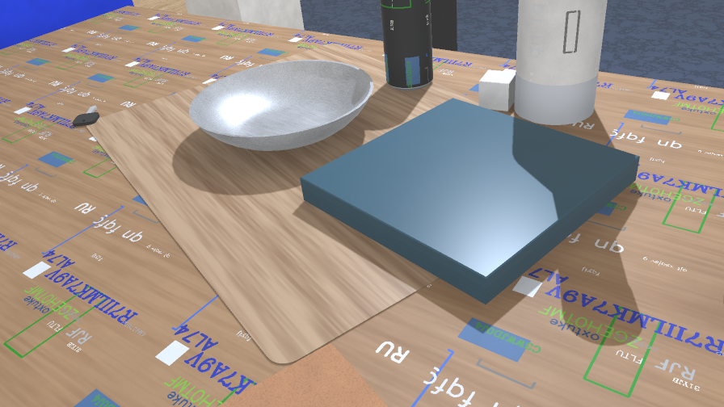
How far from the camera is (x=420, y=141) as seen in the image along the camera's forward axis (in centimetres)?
52.1

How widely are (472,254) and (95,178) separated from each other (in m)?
0.378

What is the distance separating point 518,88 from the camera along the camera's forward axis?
1.917 ft

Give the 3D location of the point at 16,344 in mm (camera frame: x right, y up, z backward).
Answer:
(-227, -92, -396)

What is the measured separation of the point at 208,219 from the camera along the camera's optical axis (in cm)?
49.6

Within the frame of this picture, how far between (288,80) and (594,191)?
367 mm

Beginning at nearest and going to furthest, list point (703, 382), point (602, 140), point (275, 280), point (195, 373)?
point (703, 382), point (195, 373), point (275, 280), point (602, 140)

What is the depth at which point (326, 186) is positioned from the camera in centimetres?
47.5

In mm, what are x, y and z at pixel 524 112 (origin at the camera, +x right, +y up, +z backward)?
(157, 88, -586)

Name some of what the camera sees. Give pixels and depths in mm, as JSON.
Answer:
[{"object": "box", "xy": [470, 192], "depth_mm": 448}, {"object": "key", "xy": [86, 117], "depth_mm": 689}, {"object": "bowl", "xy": [282, 103], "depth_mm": 661}, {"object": "block", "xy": [497, 90], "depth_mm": 596}]

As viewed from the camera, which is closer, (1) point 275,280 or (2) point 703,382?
(2) point 703,382

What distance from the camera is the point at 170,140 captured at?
0.625m

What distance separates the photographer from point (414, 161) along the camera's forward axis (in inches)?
19.48

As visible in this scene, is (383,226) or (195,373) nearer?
(195,373)

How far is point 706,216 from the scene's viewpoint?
0.435 m

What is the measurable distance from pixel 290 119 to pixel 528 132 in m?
0.245

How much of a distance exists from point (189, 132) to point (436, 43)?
2.080 meters

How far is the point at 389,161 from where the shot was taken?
49.8 centimetres
